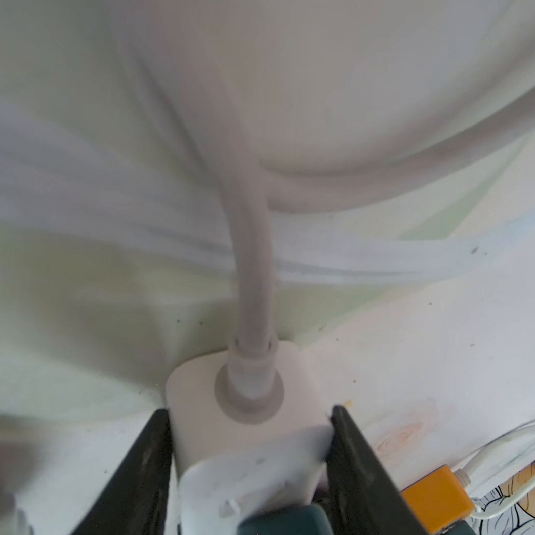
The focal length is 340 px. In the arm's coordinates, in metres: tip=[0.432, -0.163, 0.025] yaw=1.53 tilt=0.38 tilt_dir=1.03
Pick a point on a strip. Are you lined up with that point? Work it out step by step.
Strip: at (249, 437)
Going straight down, the gripper lands at: (251, 429)
Error right in the picture ≈ -0.003 m
Error up in the picture ≈ 0.014 m, after correcting for the viewing angle (in raw pixels, the point is below the landing spot)
Picture right, in the arm's axes = (cos(yaw), sin(yaw)) = (cos(1.53), sin(1.53)) = (0.041, 0.999)
Picture up, in the arm's axes = (-sin(yaw), cos(yaw)) = (-0.999, 0.041)
Move = error right × picture right + error up × picture up = -0.003 × (0.041, 0.999) + 0.014 × (-0.999, 0.041) = (-0.014, -0.002) m
New position = tip + move = (0.432, -0.163) + (-0.014, -0.002) = (0.418, -0.165) m
Distance to move = √((-0.014)² + (-0.002)²) = 0.014 m
Lined up (within 0.02 m)? 0.014 < 0.02, so yes
